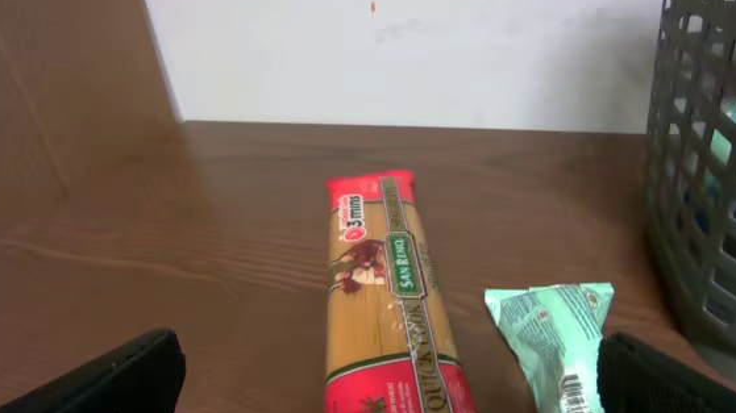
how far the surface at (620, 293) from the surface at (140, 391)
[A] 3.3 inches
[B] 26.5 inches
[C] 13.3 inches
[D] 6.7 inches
C

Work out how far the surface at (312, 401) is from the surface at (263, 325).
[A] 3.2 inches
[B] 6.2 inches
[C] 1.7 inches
A

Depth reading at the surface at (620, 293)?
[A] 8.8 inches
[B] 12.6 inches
B

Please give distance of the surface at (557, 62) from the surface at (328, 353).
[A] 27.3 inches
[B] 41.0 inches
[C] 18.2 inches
C

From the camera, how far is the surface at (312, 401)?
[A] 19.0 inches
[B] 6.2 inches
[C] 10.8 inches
C

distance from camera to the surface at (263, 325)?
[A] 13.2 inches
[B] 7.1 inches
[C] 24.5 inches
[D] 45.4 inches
A

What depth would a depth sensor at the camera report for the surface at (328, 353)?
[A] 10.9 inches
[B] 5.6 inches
A

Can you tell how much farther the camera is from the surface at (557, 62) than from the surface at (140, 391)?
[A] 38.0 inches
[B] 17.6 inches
B

